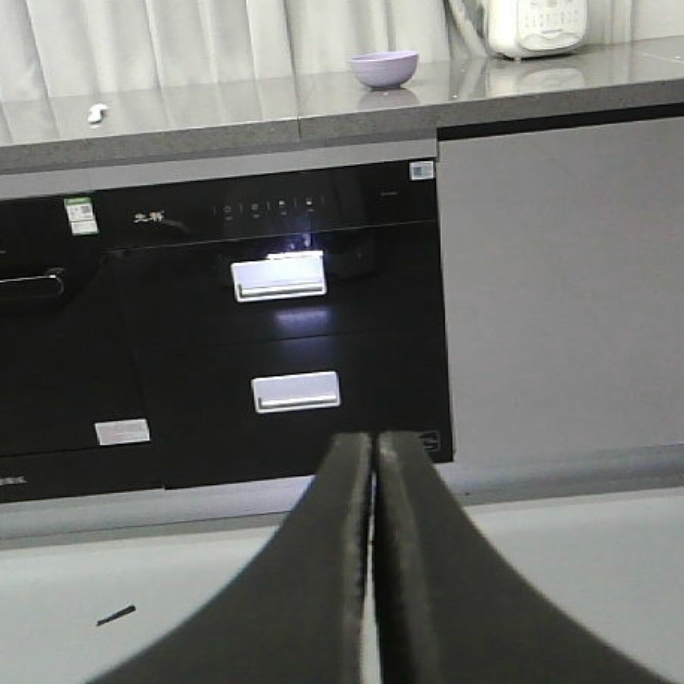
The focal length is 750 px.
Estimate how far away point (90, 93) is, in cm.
181.0
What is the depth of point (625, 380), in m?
1.445
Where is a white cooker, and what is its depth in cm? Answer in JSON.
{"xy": [539, 9], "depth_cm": 154.1}
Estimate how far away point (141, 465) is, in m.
1.489
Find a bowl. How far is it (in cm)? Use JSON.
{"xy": [384, 67], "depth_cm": 135.7}
